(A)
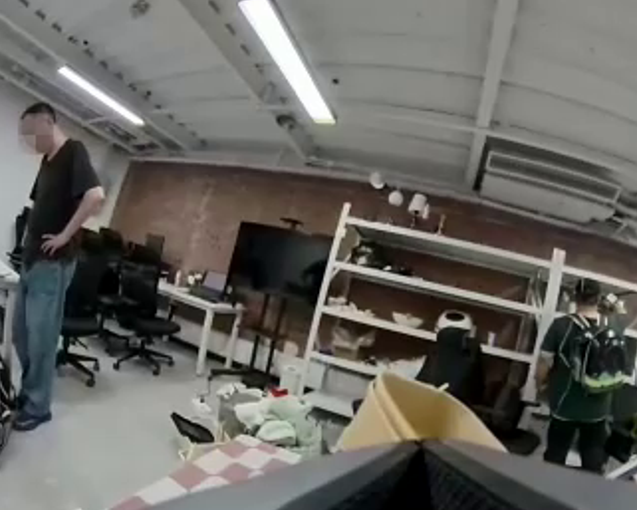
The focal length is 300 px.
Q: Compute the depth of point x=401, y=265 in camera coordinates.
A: ~3.06 m
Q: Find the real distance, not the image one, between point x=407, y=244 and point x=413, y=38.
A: ~1.78 m
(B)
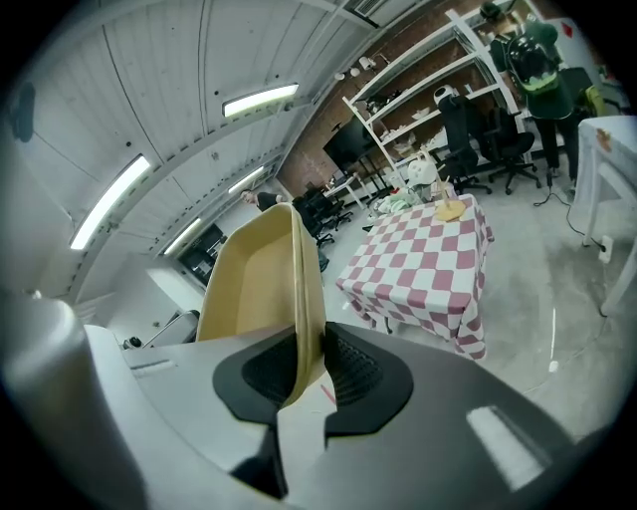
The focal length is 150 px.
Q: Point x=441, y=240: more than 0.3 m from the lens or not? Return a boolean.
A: true
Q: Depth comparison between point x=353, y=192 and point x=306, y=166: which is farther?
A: point x=306, y=166
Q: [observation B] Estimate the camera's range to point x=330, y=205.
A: ~3.69 m
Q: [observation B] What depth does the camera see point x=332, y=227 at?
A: ~3.86 m
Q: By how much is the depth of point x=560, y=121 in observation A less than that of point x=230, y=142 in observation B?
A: 0.49 m
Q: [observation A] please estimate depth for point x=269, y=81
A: ~2.81 m
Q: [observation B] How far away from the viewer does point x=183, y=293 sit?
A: ~2.91 m
